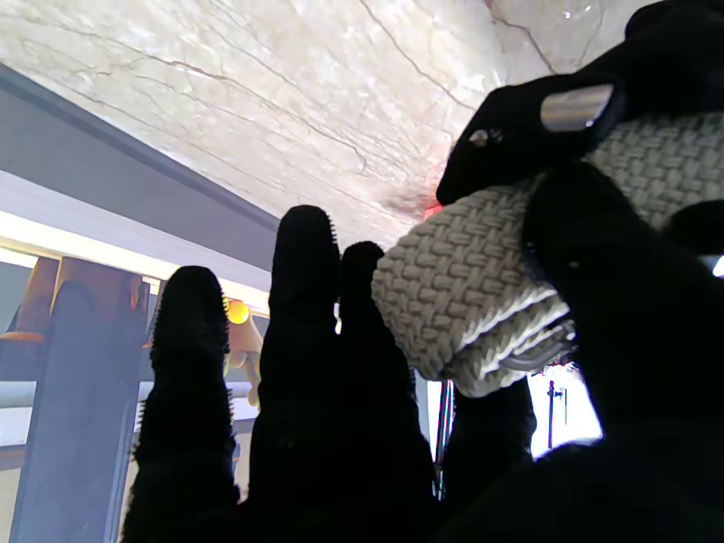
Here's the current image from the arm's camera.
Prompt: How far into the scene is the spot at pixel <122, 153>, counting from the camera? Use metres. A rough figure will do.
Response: ~0.41 metres

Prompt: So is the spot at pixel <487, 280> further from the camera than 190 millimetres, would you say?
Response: no

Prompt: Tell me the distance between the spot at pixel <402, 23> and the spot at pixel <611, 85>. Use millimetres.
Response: ~181 millimetres

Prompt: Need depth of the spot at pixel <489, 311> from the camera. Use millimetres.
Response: ~87 millimetres

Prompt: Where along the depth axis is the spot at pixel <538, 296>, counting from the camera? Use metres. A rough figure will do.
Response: ~0.09 metres

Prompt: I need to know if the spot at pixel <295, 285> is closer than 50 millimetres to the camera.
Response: no

